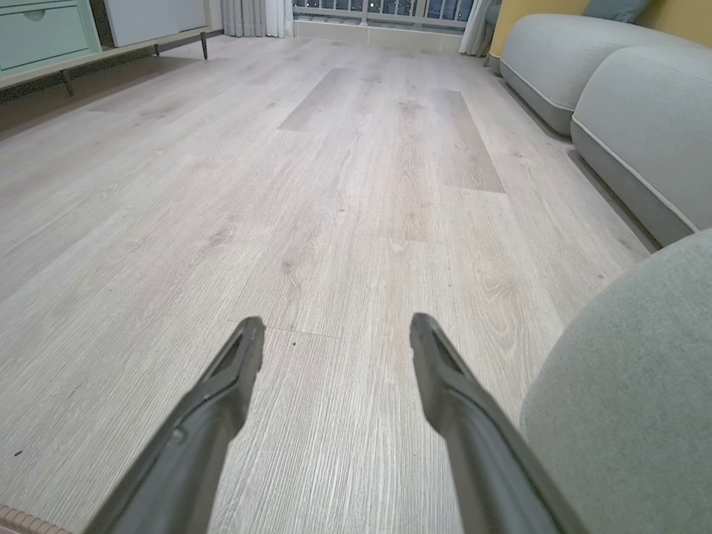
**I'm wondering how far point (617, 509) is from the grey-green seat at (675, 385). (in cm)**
8.1 cm

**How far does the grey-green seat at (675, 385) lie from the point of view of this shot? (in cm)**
20.2 cm

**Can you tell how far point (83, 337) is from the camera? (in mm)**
531 mm

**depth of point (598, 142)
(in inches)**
43.9 in

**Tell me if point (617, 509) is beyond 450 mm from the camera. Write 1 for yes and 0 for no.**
0

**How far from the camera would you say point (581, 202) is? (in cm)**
104.2 cm

